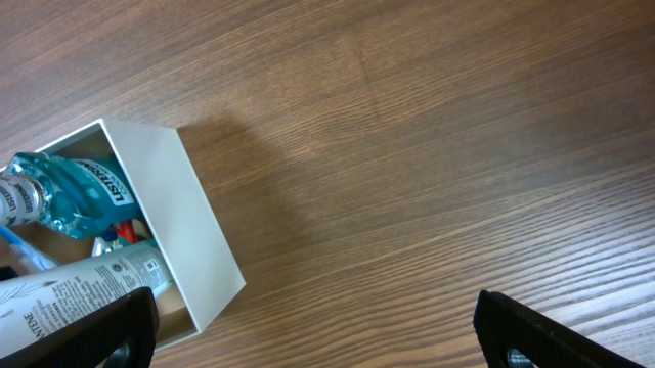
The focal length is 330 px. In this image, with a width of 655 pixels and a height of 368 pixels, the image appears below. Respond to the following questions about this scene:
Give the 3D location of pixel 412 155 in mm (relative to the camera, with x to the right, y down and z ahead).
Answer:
(87, -27, 328)

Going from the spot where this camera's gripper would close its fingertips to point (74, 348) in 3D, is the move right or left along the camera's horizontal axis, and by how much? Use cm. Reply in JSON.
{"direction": "left", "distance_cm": 4.8}

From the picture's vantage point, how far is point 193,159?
35.4 centimetres

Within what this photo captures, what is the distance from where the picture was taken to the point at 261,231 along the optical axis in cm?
35.2

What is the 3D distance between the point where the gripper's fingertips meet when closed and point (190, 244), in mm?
233

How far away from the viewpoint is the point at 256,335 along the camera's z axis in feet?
1.19

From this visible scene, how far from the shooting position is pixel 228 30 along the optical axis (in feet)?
1.11

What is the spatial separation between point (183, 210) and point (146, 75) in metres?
0.16

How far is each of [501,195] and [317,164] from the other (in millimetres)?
183

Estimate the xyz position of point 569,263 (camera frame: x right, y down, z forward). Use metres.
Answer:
(0.237, 0.078, 0.318)

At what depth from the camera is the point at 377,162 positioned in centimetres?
33.2

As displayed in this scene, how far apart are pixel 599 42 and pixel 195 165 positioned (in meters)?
0.41

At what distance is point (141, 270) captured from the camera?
0.27 m

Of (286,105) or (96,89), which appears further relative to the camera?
(96,89)

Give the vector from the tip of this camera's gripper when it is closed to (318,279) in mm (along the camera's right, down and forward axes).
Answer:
(-6, 67, 254)

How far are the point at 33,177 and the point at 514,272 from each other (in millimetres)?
409

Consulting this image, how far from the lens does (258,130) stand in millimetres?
344

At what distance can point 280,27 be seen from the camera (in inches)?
13.13

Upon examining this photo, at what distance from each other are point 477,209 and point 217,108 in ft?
0.93

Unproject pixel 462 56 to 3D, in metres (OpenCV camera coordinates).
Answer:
(0.132, -0.121, 0.316)

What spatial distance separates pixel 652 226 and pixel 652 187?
0.04 metres

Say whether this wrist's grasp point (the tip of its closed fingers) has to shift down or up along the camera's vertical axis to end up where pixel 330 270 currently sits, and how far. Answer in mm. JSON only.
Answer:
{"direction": "down", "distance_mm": 57}

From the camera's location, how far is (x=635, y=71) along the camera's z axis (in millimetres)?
300

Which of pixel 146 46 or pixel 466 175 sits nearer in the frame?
pixel 466 175

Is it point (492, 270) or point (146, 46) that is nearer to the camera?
point (492, 270)
